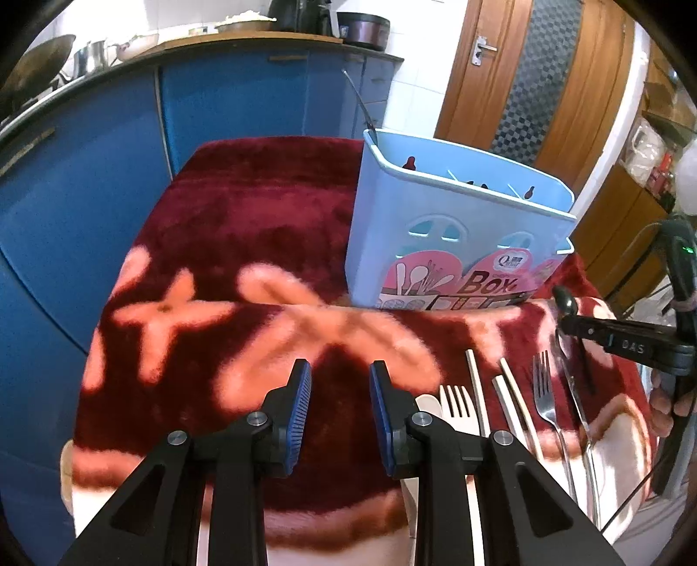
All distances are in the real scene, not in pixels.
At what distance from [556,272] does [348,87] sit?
0.977 metres

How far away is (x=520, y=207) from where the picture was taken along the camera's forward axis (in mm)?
118

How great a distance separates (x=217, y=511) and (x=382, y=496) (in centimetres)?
10.5

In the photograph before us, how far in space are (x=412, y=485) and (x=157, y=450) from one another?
0.376 ft

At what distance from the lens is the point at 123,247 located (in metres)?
0.401

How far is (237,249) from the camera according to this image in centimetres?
21.7

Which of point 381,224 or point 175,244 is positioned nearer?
point 381,224

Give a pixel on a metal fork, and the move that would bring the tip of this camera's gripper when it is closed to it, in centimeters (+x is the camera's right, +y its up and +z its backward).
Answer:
(545,391), offset (15.7, -3.8, -2.5)

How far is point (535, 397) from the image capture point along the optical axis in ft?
0.502

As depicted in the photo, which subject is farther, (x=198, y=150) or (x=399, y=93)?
(x=399, y=93)

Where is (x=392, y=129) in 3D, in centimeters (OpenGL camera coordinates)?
(28.1, 95.3, -128.7)

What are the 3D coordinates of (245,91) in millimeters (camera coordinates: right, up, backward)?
(-227, 483, -460)

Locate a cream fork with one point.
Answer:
[456, 402]

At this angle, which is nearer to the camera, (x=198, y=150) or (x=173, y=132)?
(x=198, y=150)

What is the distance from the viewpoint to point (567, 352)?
184mm

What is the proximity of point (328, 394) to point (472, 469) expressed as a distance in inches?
3.79

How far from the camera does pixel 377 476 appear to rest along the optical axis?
0.396ft

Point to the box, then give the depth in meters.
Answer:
[452, 227], 0.133 meters

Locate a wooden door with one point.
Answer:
(522, 79)

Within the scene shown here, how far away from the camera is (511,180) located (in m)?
0.171

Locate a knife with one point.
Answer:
(574, 391)

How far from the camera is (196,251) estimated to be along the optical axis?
209 mm

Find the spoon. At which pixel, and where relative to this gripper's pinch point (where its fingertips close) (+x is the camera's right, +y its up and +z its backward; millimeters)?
[562,350], offset (202, -14, -52)
